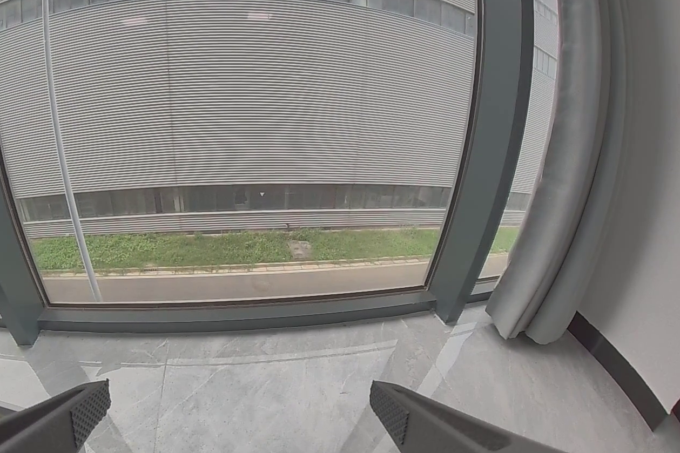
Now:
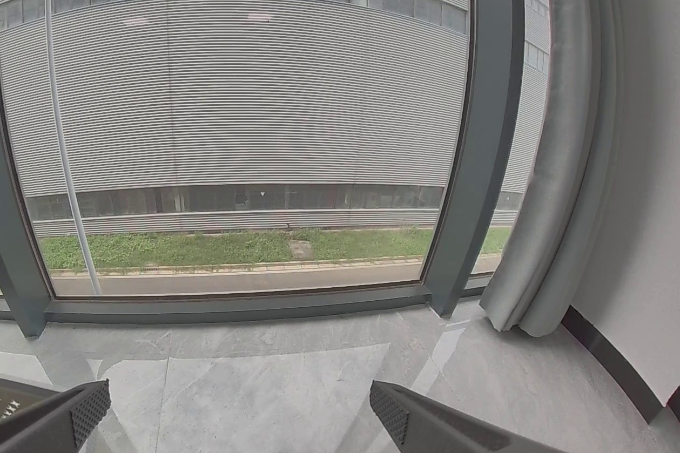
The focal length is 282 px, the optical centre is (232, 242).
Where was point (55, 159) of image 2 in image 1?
[54, 159]
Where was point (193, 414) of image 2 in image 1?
[191, 429]
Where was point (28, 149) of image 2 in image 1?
[27, 148]
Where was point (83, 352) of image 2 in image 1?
[78, 362]
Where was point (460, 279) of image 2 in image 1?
[467, 285]
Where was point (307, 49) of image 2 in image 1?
[309, 48]
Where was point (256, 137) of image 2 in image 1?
[255, 139]
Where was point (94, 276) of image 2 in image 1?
[93, 277]
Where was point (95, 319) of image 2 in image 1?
[90, 328]
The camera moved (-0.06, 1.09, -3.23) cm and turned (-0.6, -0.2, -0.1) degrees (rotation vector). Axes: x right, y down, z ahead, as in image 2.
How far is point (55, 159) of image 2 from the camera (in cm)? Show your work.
Match in image 1: (54, 159)
Lens distortion: too large to triangulate
Depth ≈ 71.9 cm
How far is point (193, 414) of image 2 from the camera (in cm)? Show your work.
Match in image 1: (191, 429)
Lens distortion: too large to triangulate
Depth ≈ 62.0 cm
